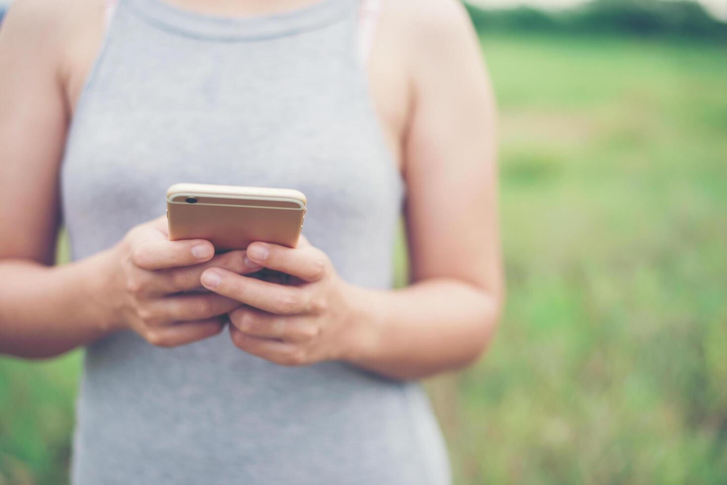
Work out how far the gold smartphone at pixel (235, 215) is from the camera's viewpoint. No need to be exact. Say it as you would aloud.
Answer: fifteen inches
